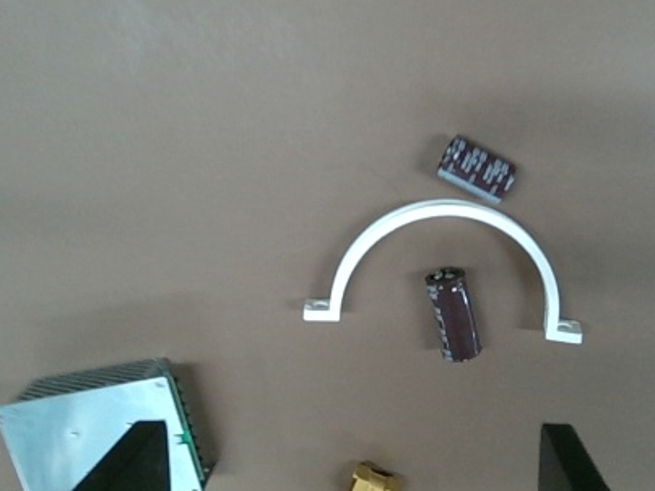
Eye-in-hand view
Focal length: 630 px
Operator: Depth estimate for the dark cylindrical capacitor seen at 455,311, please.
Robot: 17.1 in from the camera.
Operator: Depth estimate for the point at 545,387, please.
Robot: 18.6 in from the camera.
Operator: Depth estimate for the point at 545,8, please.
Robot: 15.7 in from the camera.
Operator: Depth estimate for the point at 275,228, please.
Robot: 18.1 in from the camera.
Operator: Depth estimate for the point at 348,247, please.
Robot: 18.1 in from the camera.
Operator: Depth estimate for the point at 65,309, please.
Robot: 19.4 in from the camera.
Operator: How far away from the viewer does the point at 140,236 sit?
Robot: 18.6 in from the camera.
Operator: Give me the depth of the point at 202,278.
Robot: The point at 202,278 sits about 18.8 in away.
